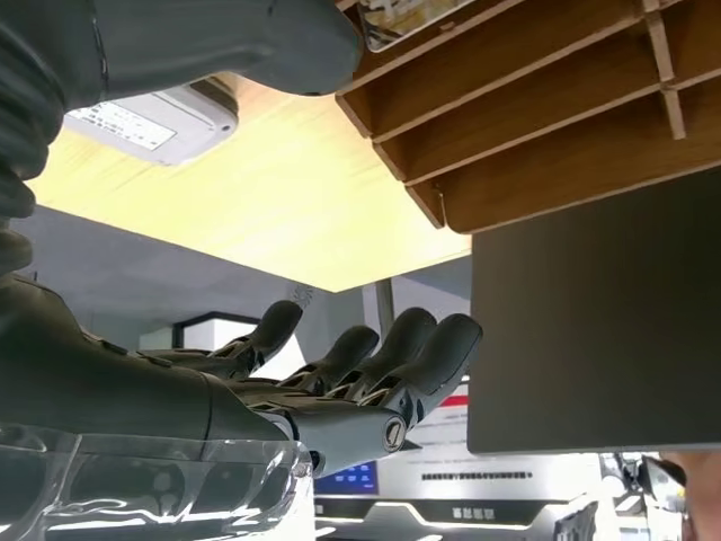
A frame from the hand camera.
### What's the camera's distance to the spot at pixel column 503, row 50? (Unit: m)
approx. 0.167 m

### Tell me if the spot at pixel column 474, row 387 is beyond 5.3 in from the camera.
yes

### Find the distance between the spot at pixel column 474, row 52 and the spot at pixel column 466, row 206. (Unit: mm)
approx. 66 mm

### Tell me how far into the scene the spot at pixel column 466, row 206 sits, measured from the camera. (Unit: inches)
approx. 8.5 in

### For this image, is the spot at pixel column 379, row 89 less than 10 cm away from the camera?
no

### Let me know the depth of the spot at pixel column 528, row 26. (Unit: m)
approx. 0.163 m

